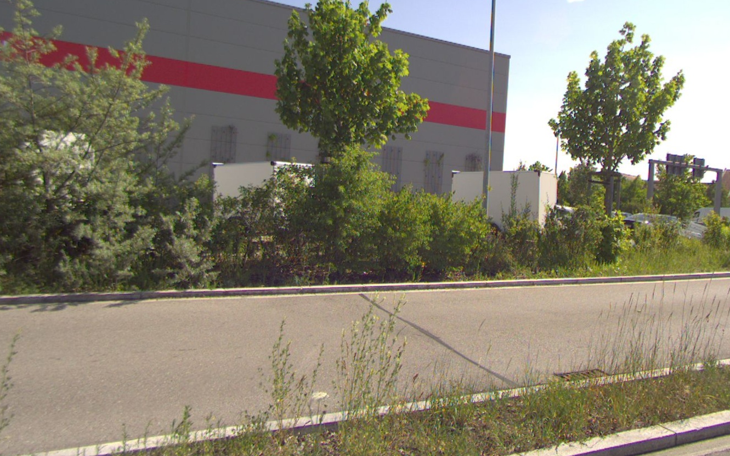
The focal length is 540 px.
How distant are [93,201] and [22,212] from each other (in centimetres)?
86

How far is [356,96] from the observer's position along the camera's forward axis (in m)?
9.78

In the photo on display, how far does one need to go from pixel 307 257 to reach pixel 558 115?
796 cm

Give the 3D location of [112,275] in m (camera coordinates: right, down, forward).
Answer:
(-3.30, 0.59, 7.27)

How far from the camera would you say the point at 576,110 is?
12800mm

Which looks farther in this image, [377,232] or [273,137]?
[273,137]

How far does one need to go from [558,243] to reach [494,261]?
9.03 ft

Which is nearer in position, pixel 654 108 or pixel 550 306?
pixel 550 306

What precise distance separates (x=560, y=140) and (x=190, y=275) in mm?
9959

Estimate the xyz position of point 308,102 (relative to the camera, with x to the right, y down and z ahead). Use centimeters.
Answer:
(-103, -220, 986)

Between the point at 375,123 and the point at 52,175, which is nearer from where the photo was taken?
the point at 52,175

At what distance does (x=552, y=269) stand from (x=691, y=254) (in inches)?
188

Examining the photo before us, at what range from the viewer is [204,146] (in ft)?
75.0

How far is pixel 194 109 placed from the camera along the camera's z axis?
22.6 m

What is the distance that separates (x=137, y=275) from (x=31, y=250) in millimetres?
1368

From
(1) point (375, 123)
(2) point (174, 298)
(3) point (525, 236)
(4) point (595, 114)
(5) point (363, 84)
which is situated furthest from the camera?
(4) point (595, 114)

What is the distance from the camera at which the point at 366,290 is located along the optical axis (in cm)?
781

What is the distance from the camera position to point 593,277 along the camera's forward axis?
30.8 feet

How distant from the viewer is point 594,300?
7.57 m

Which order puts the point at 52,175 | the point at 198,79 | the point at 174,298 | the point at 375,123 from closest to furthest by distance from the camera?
the point at 174,298 → the point at 52,175 → the point at 375,123 → the point at 198,79

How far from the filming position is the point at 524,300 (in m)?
7.59

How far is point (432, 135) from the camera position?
89.9ft

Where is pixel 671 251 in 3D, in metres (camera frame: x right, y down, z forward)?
(7.38, 0.55, 12.71)
